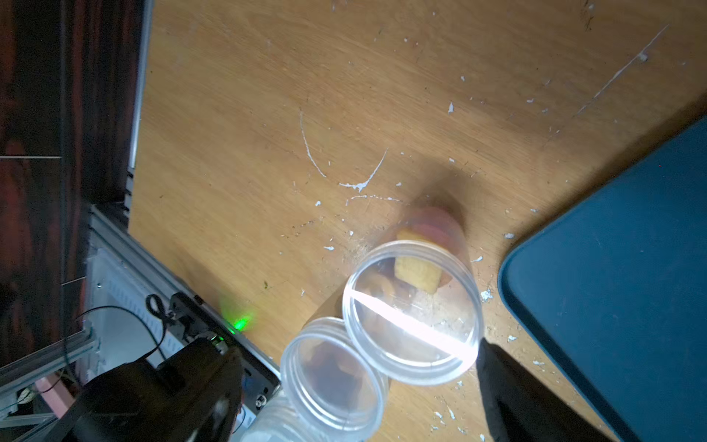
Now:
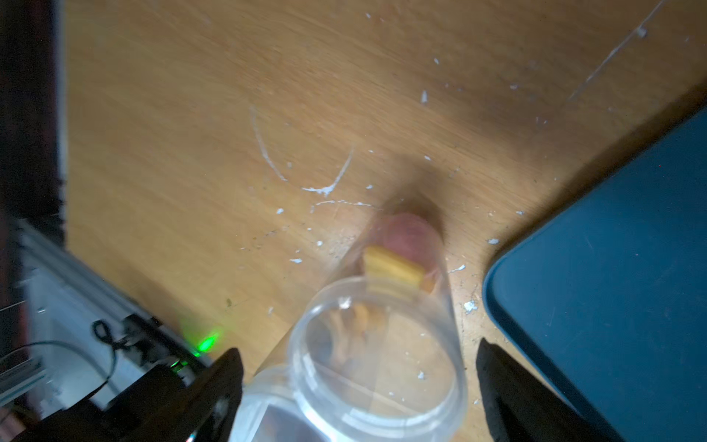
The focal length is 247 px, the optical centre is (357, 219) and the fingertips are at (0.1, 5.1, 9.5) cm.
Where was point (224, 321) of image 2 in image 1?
[260, 301]
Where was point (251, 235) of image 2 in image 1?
[291, 224]
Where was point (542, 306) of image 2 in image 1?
[554, 297]
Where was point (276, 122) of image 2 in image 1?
[320, 126]
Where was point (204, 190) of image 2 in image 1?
[253, 183]
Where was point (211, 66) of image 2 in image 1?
[269, 79]
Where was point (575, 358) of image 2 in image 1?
[585, 348]
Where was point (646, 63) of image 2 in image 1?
[648, 82]
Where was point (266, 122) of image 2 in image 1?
[312, 126]
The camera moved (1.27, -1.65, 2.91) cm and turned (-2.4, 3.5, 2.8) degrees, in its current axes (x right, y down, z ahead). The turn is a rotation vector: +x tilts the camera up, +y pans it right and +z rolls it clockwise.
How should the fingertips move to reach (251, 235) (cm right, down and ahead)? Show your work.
In image 1: (291, 224)
Lens distortion: small
With the camera's turn undone = (291, 224) rotated by (2.4, -3.5, -2.8) degrees = (275, 217)
Shift in x = 275 - 251 = 24 px
Pixels from centre = 275 - 357 = -82 px
Depth = (focal length · move right - pixels from centre · move ahead) / shift = (247 · 1.27 - (-82) · 2.91) / 24 = (313.69 - (-238.62)) / 24 = 552.31 / 24 = 23.0 cm
Right of the camera = (x - centre x) · depth / focal length = (251 - 357) · 23.0 / 247 = -9.9 cm
Down from the camera = (y - centre y) · depth / focal length = (235 - 219) · 23.0 / 247 = 1.5 cm
From the fingertips = (right, down, depth) - fingertips = (-9.9, 1.5, 23.0) - (0.1, 5.1, 9.5) = (-10.0, -3.6, 13.5) cm
Is that point where the fingertips would close? no
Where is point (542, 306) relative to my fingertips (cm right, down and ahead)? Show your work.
In image 1: (554, 297)
Lens distortion: small
With the camera's turn undone = (554, 297) rotated by (2.4, -3.5, -2.8) degrees = (532, 274)
Shift in y = 274 - 306 = -32 px
Pixels from centre = 274 - 219 = 55 px
Depth = (focal length · move down - pixels from centre · move ahead) / shift = (247 · (-1.65) - 55 · 2.91) / (-32) = (-407.55 - 160.05) / (-32) = -567.6 / (-32) = 17.7 cm
Right of the camera ≈ 13.2 cm
Down from the camera ≈ 5.9 cm
From the fingertips = (right, down, depth) - fingertips = (13.2, 5.9, 17.7) - (0.1, 5.1, 9.5) = (13.1, 0.8, 8.2) cm
Is that point where the fingertips would close? no
